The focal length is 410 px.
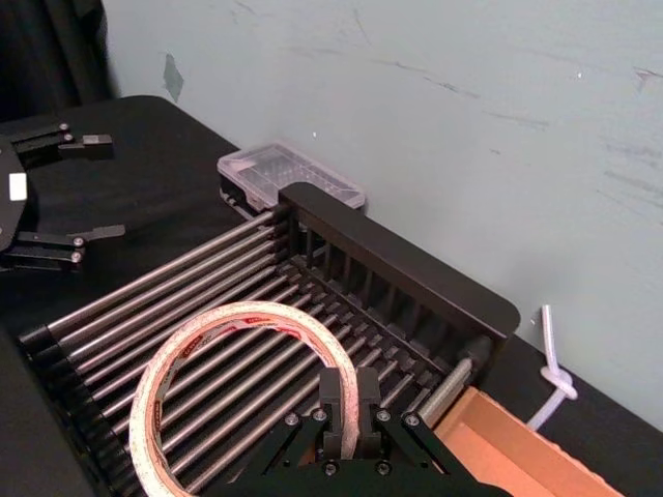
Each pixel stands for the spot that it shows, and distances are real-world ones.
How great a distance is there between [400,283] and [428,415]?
9.9cm

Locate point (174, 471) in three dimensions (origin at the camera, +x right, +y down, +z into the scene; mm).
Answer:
(-96, 131, 244)

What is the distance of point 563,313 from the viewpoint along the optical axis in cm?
32.3

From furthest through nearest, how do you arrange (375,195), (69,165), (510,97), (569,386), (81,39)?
(81,39), (69,165), (375,195), (569,386), (510,97)

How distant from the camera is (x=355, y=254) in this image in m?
0.311

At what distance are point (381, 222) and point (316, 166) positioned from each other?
10.0 centimetres

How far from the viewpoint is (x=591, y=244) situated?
0.935 ft

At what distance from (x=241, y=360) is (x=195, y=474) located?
0.081 m

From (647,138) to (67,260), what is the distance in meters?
0.353

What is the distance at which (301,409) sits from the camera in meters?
0.286

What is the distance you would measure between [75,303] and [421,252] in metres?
0.302

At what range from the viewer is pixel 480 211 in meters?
0.341

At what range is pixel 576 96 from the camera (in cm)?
25.4

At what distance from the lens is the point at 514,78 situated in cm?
27.7

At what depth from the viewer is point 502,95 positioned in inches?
11.32

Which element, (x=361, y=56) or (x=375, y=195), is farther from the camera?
(x=375, y=195)

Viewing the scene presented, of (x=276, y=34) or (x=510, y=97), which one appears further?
(x=276, y=34)

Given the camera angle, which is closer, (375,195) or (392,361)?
(392,361)

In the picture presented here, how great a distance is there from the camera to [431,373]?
1.012ft

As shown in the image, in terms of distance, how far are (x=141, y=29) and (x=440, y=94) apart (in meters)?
0.601

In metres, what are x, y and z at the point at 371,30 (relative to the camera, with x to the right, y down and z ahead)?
(0.032, -0.191, 0.346)

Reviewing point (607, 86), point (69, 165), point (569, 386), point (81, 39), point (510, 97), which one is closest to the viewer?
point (607, 86)

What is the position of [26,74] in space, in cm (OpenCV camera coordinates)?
(-59.6, -35.0, 78.3)
